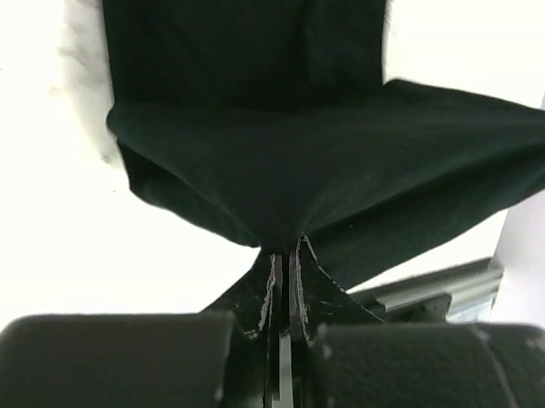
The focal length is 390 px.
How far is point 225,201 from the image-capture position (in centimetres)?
15.9

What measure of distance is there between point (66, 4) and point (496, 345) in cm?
28.5

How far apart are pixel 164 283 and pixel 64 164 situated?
0.128 metres

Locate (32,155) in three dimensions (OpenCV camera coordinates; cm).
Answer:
(-15.3, -3.1, 25.5)

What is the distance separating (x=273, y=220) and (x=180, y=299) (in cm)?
24.1

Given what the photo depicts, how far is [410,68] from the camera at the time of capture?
43.1 centimetres

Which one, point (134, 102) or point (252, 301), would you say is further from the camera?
point (134, 102)

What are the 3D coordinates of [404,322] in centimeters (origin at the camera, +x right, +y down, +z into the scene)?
(20.0, 17.9, 58.6)

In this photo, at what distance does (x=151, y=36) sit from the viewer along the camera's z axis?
0.869ft

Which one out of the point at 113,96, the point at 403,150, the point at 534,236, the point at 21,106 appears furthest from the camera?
the point at 534,236

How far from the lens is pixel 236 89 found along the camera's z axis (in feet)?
1.009

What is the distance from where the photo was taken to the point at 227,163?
0.179m

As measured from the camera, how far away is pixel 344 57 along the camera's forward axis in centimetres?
35.6

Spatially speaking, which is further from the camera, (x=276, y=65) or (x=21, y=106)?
(x=276, y=65)

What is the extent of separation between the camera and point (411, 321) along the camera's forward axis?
0.594 m

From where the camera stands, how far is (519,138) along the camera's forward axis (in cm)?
23.3

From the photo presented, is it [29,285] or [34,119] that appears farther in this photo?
[29,285]

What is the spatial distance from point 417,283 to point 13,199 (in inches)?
20.72

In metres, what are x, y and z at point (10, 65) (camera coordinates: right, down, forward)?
(-0.154, -0.081, 0.234)

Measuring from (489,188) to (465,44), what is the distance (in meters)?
0.322

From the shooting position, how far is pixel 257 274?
10.2 cm

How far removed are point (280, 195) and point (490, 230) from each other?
0.656m

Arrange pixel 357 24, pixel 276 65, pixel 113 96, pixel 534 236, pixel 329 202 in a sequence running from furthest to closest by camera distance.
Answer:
pixel 534 236
pixel 357 24
pixel 276 65
pixel 113 96
pixel 329 202
